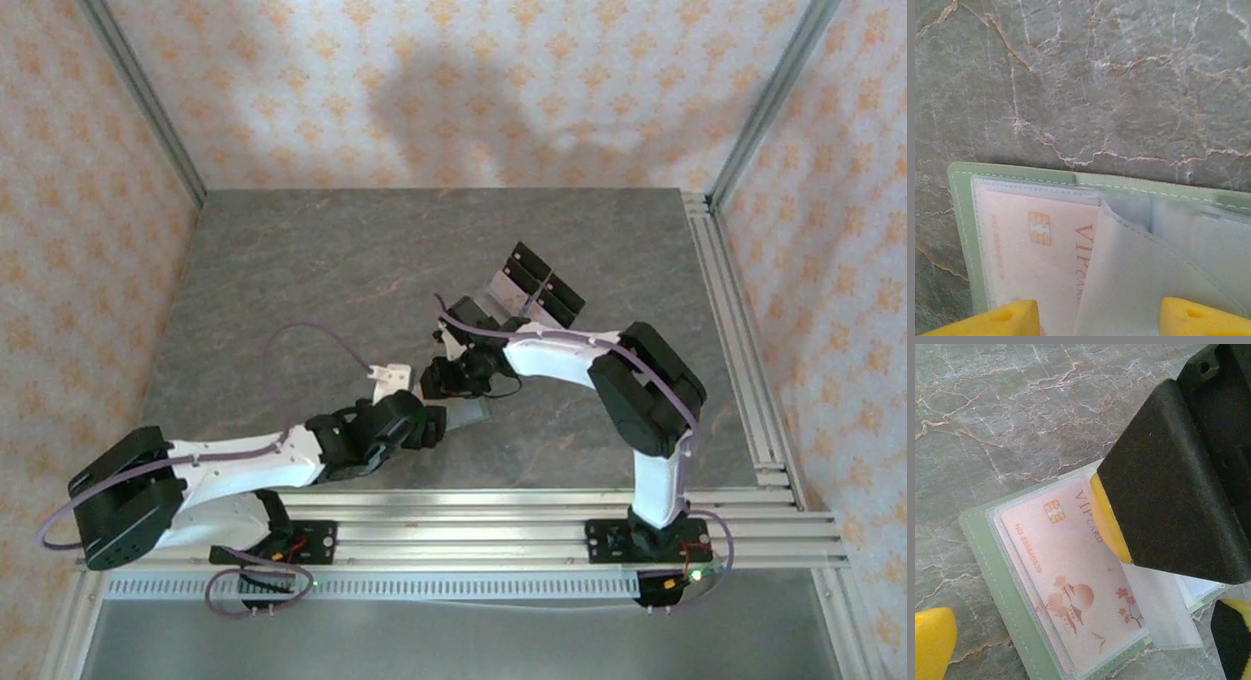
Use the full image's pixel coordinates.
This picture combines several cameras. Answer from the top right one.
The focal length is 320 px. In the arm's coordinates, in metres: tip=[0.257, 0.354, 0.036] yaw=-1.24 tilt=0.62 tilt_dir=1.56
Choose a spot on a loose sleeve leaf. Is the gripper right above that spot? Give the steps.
Loose sleeve leaf: at (1134, 301)
Going straight down, the gripper lands at: (1117, 294)
Offset right in the picture ≈ 0.006 m
Offset up in the picture ≈ -0.001 m
Picture right, in the arm's axes = (cos(yaw), sin(yaw)) = (cos(-1.24), sin(-1.24)) = (0.325, -0.946)
Picture up, in the arm's axes = (-sin(yaw), cos(yaw)) = (0.946, 0.325)
Move = offset right × picture right + offset up × picture up = 0.006 × (0.325, -0.946) + (-0.001) × (0.946, 0.325) = (0.001, -0.006) m
Target = tip + move = (0.257, 0.354) + (0.001, -0.006) = (0.258, 0.348) m
Length of the move = √(0.001² + (-0.006)²) = 0.006 m
Lined up (within 0.02 m)? 0.006 < 0.02, so yes
